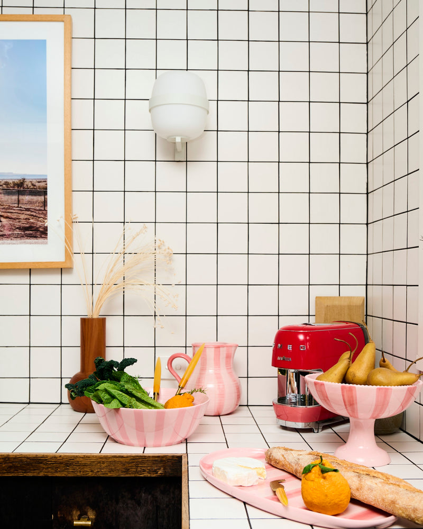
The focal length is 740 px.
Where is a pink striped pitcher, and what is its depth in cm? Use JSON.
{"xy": [213, 376], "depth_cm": 227.4}
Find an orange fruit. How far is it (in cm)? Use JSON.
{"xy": [324, 488], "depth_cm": 155.9}
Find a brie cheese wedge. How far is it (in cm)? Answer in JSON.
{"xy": [239, 471], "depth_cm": 170.7}
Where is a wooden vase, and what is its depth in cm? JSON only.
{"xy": [89, 357], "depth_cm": 232.3}
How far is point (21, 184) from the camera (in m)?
2.43
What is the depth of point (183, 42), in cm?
244.7
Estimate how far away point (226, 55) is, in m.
2.45
